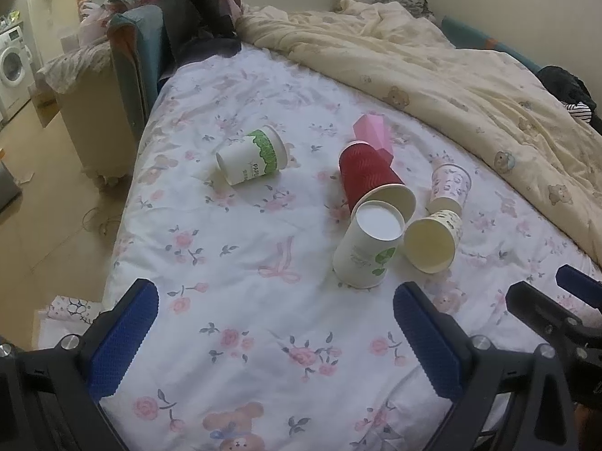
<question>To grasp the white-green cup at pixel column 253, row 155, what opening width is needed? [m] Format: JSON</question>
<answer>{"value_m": 0.060}</answer>
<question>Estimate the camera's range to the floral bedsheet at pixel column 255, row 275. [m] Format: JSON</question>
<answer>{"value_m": 0.296}</answer>
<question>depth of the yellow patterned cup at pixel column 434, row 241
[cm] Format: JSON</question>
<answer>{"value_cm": 28.9}</answer>
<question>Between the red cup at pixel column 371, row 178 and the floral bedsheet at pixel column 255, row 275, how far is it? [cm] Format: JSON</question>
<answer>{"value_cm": 17.7}</answer>
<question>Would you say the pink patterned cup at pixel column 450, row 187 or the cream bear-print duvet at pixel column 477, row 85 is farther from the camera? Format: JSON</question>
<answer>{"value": "cream bear-print duvet"}</answer>
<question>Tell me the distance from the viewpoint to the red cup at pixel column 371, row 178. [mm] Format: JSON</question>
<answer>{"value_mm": 323}</answer>
